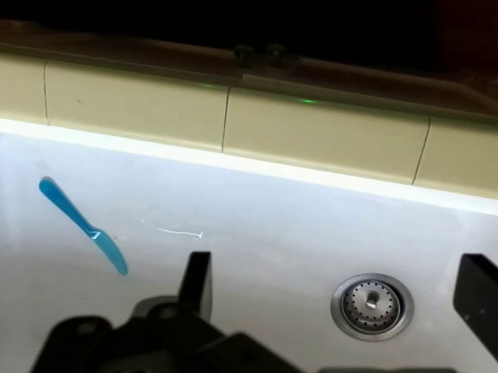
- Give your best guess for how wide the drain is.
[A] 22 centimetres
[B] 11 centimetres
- [B]
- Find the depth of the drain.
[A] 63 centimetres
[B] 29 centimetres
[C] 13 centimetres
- [A]
